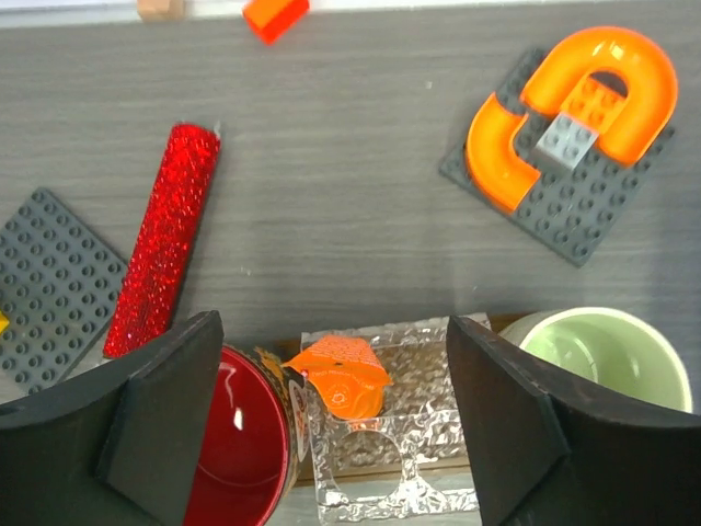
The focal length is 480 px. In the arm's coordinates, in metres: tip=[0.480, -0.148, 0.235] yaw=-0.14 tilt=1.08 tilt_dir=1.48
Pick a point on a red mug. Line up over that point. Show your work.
Red mug: at (254, 443)
Where the gripper would land: (347, 334)
Error right in the image ≈ -0.070 m
Error up in the image ≈ -0.064 m
Image right, in the arm's axes = (cos(yaw), sin(yaw)) = (cos(-0.14), sin(-0.14)) = (0.990, -0.140)
Image up, in the arm's axes = (-sin(yaw), cos(yaw)) = (0.140, 0.990)
Move = error right × image right + error up × image up = -0.070 × (0.990, -0.140) + (-0.064) × (0.140, 0.990) = (-0.078, -0.054) m
Target = tip + move = (0.480, -0.148) + (-0.078, -0.054) = (0.402, -0.202) m
Distance to move = √((-0.078)² + (-0.054)²) = 0.095 m
Lined up before moving (within 0.02 m)? 0.095 ≥ 0.02, so no
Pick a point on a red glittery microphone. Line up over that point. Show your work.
Red glittery microphone: at (154, 276)
Where the gripper would land: (347, 334)
Error right in the image ≈ -0.149 m
Error up in the image ≈ 0.050 m
Image right, in the arm's axes = (cos(yaw), sin(yaw)) = (cos(-0.14), sin(-0.14)) = (0.990, -0.140)
Image up, in the arm's axes = (-sin(yaw), cos(yaw)) = (0.140, 0.990)
Move = error right × image right + error up × image up = -0.149 × (0.990, -0.140) + 0.050 × (0.140, 0.990) = (-0.141, 0.070) m
Target = tip + move = (0.480, -0.148) + (-0.141, 0.070) = (0.339, -0.078) m
Distance to move = √((-0.141)² + 0.070²) = 0.157 m
Lined up before moving (within 0.02 m)? 0.157 ≥ 0.02, so no
